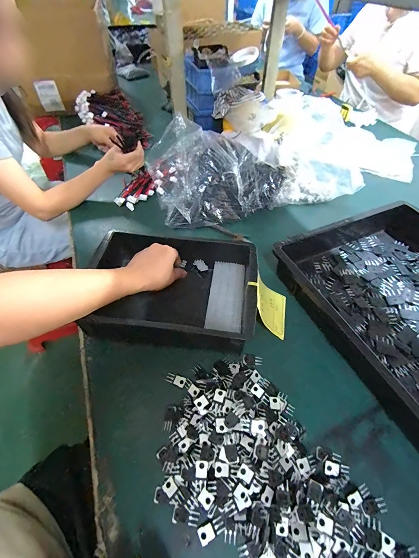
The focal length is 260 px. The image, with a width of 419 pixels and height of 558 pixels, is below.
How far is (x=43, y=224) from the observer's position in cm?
77.5

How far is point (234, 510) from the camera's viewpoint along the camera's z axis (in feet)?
1.029

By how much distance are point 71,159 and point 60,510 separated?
0.928 meters

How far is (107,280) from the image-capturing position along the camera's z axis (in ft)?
1.255

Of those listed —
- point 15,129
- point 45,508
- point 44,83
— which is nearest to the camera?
point 45,508

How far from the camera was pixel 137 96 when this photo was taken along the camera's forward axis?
1427 millimetres

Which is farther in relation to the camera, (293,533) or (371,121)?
(371,121)

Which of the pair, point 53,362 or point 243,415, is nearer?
point 243,415

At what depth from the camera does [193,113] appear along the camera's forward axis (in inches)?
36.98

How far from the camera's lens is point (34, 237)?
2.596ft

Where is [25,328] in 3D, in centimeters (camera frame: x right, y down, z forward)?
(-22.4, 6.0, 31.4)

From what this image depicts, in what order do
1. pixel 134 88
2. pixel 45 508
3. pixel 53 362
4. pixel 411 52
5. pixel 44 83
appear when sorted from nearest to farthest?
pixel 45 508
pixel 53 362
pixel 44 83
pixel 411 52
pixel 134 88

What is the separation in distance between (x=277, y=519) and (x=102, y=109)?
118.8 cm

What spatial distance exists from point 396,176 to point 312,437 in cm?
82.9

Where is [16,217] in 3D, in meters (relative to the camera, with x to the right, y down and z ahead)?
(-0.587, -0.187, 0.790)

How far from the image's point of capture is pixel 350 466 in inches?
13.57

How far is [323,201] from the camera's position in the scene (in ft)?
2.339

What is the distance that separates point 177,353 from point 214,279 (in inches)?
6.15

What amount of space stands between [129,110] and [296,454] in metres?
1.167

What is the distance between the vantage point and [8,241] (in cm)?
78.9

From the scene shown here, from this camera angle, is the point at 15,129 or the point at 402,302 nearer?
the point at 402,302

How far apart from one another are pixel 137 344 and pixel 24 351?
294 millimetres

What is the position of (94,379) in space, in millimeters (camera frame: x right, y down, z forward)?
(-187, 163, 421)
